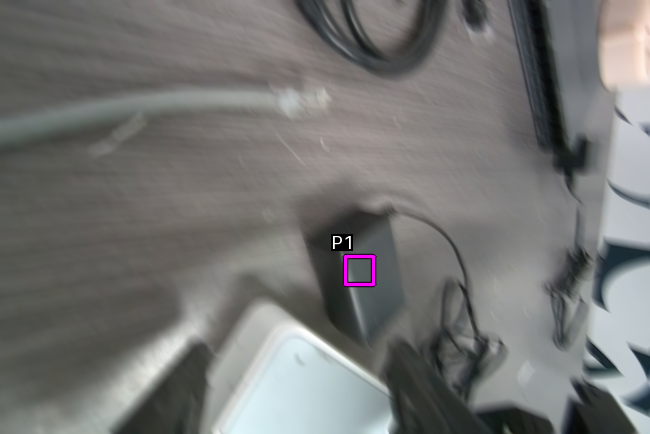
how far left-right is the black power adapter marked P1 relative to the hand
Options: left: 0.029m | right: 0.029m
right: 0.029m

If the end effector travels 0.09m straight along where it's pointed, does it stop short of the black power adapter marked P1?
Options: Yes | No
No

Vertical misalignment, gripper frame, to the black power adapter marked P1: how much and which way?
up: 0.005m

